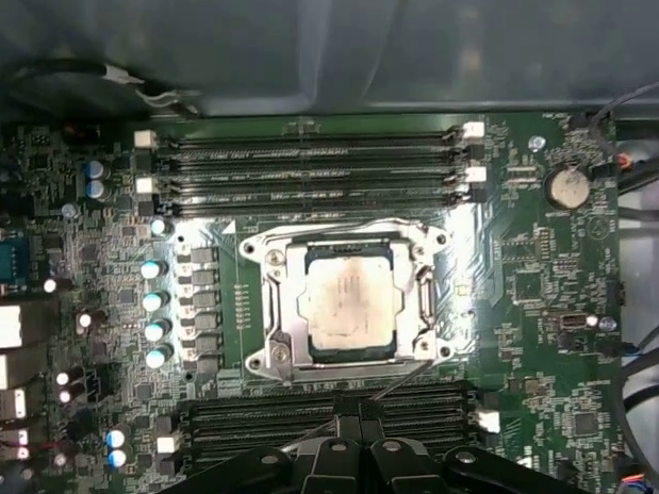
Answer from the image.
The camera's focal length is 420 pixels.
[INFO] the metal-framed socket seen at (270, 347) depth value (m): 0.201
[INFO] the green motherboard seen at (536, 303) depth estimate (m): 0.216
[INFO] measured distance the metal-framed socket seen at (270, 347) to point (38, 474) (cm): 12.4
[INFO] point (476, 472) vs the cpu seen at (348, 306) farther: cpu seen at (348, 306)
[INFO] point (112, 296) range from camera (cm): 20.0
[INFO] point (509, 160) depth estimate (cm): 21.5
